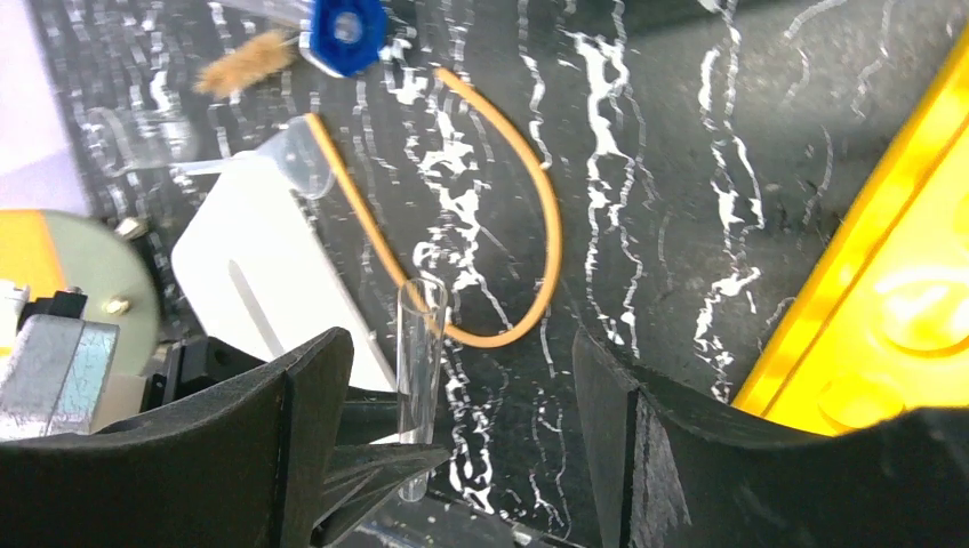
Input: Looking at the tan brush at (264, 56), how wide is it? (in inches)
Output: Close to 1.0 inches.
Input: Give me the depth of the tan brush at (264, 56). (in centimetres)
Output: About 36.0 centimetres.
